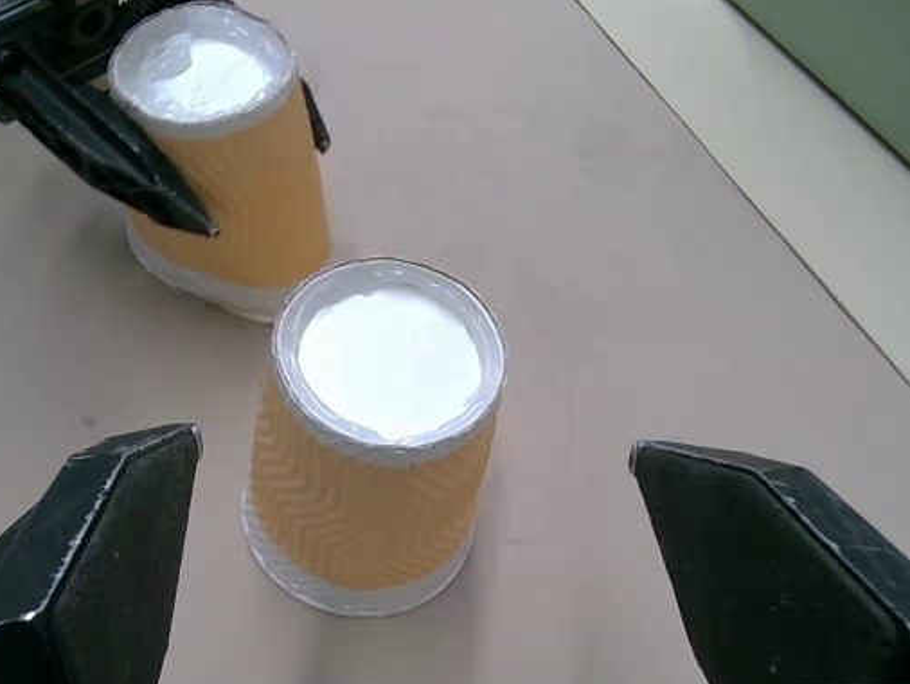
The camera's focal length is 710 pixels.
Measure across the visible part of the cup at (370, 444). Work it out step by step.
True size ≈ 9.8 cm
Opposite edges: (337, 613), (407, 262)
Size in pixels = √((407 − 337)² + (613 − 262)²) = 358 px
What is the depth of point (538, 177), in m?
0.333
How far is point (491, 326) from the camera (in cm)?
17.2
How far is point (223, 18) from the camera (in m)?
0.217
